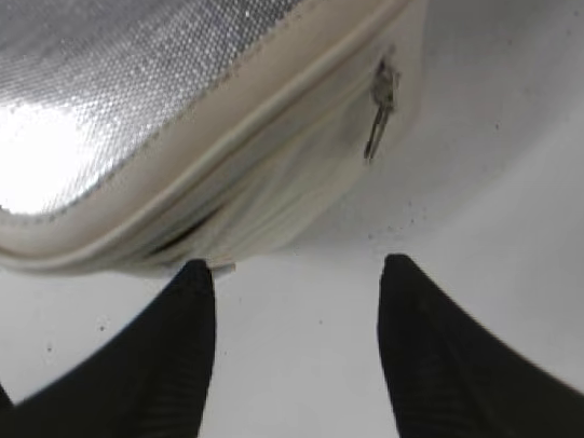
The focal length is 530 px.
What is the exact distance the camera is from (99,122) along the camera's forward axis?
0.112 m

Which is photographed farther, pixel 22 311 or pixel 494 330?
pixel 22 311

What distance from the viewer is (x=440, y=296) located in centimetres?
9.9

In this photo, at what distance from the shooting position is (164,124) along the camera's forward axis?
0.357 feet

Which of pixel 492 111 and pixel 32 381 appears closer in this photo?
pixel 492 111

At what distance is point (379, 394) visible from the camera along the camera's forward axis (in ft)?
0.809

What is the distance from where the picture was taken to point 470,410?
0.067 meters

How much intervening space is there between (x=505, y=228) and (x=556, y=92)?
0.205ft

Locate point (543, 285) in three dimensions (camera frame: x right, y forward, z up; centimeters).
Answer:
(10.8, 22.9, -2.8)

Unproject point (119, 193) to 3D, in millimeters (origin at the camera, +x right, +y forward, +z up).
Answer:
(-36, 111, 5)

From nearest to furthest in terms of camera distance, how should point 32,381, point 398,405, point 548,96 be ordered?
point 398,405 → point 548,96 → point 32,381

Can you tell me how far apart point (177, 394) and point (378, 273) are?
163 millimetres

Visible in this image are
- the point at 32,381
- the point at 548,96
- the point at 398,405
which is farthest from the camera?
the point at 32,381

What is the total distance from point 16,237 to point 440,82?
7.32 inches

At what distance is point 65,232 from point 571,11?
0.220m

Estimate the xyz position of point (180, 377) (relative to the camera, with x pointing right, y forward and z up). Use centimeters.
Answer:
(-1.9, 9.4, -2.7)

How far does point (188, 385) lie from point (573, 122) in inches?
7.88

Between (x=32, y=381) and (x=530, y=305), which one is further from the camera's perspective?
(x=32, y=381)

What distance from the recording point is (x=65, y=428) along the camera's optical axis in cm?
6.4

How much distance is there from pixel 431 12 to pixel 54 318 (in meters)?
0.243

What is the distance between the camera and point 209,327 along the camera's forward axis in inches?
4.55

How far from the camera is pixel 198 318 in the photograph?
10.5cm

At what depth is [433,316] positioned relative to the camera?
9.1cm
